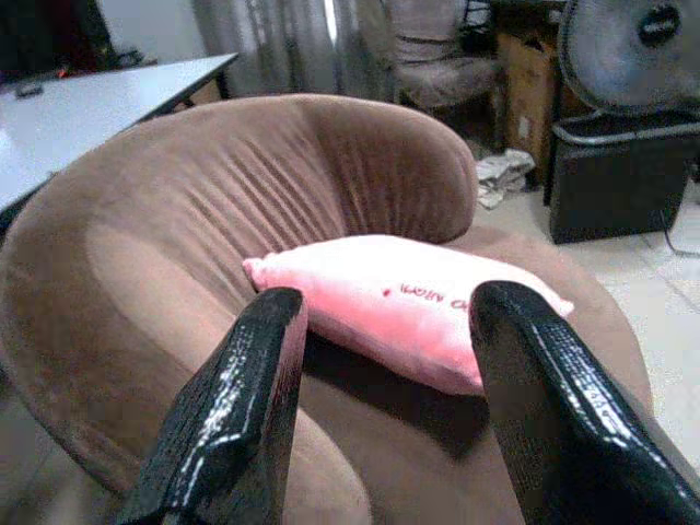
Q: Point (528, 277) is it farther from camera than point (31, 403)? Yes or no?
A: Yes.
Q: Point (637, 60) is it farther from camera than point (368, 346)? Yes or no?
A: Yes.
Q: Point (518, 459) is it farther from camera than the pink pillow at (406, 300)? Yes or no?
A: No.
